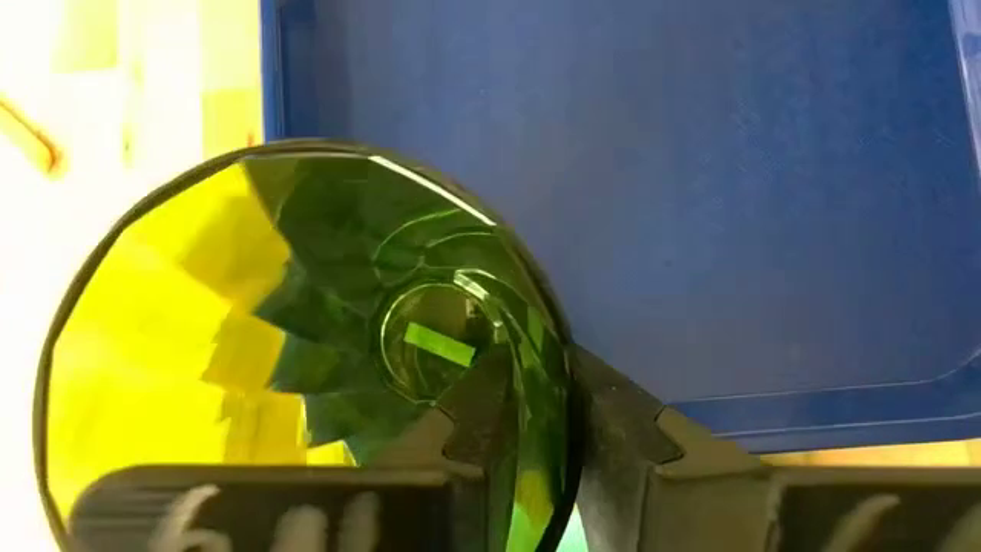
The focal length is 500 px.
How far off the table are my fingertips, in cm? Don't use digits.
Thirteen centimetres
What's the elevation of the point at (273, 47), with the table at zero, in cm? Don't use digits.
Two centimetres
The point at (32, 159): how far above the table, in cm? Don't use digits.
Zero centimetres
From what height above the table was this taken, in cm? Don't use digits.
Twenty-five centimetres
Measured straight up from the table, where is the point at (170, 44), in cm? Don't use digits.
Zero centimetres
